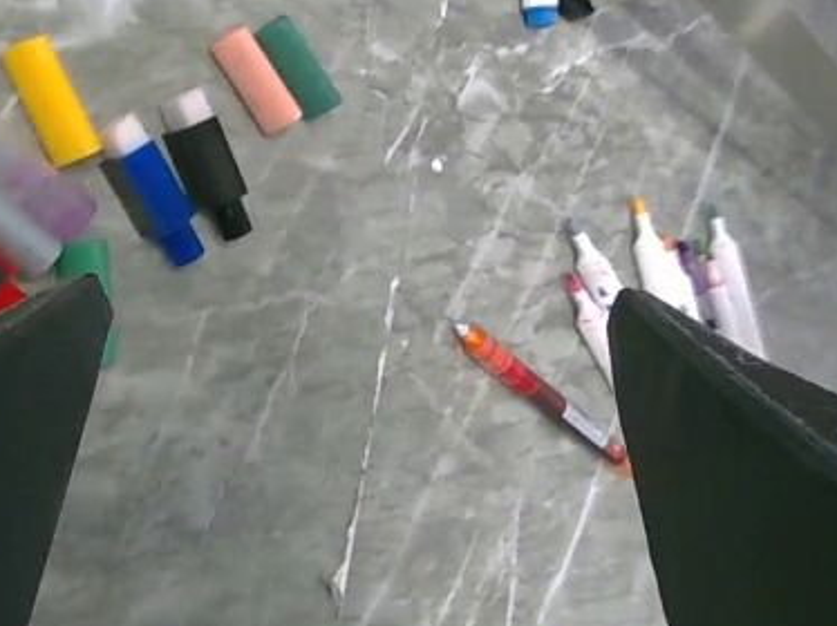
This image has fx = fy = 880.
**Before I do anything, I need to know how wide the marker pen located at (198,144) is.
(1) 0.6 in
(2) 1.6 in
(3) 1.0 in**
1

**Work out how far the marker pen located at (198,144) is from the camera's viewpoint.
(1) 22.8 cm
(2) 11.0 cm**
1

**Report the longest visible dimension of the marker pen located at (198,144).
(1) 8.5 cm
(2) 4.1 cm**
2

